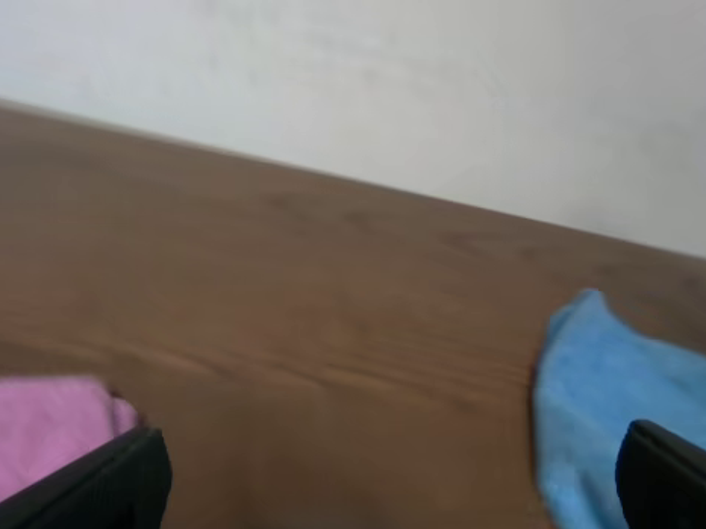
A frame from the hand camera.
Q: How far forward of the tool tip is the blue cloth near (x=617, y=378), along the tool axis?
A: 259 mm
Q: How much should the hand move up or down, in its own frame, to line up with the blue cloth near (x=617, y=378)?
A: down 186 mm
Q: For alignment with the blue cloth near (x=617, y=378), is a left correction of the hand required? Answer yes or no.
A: no
